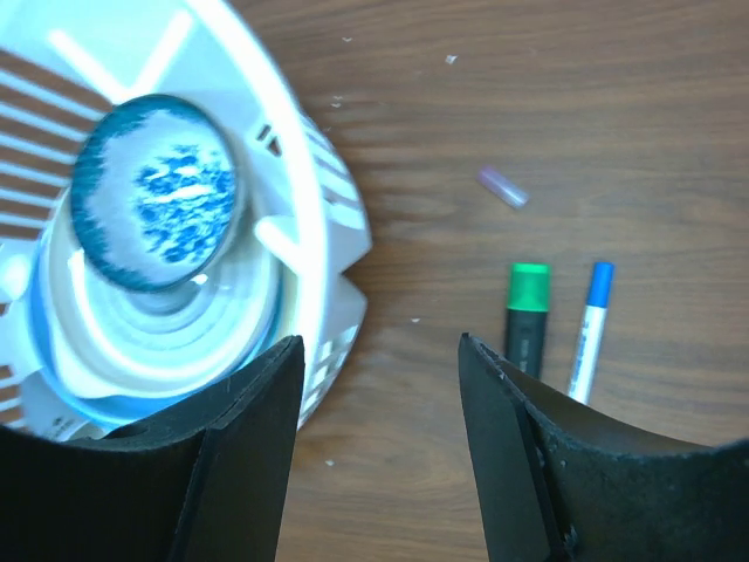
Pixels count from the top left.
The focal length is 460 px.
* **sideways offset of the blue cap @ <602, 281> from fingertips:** Right 15 cm
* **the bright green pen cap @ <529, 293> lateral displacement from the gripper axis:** Right 10 cm
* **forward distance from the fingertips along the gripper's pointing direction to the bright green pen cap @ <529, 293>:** 12 cm
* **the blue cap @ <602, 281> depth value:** 31 cm
